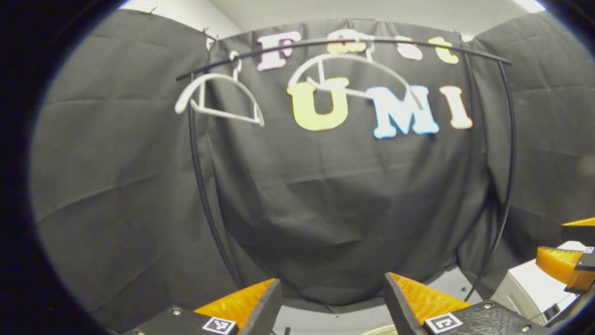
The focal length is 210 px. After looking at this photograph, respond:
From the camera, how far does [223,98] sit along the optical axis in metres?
1.08

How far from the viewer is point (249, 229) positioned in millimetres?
1045

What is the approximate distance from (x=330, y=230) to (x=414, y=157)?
612 millimetres

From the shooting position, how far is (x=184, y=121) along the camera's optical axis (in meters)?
0.97

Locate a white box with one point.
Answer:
(529, 292)

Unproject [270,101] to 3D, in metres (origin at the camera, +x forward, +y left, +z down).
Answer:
(1.062, 0.158, -0.411)

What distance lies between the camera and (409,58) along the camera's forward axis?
0.92m

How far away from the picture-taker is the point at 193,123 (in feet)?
1.58

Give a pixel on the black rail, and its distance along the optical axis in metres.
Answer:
(338, 42), 0.381 metres

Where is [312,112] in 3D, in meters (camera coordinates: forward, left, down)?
(1.023, -0.070, -0.323)

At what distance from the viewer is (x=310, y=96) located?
1.02 m

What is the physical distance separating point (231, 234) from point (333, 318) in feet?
2.96

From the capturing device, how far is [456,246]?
0.94 m

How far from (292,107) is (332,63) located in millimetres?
380

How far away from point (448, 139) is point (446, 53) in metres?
0.70

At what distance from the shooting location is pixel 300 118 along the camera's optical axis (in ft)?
3.40

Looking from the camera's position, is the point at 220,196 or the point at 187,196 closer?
the point at 187,196
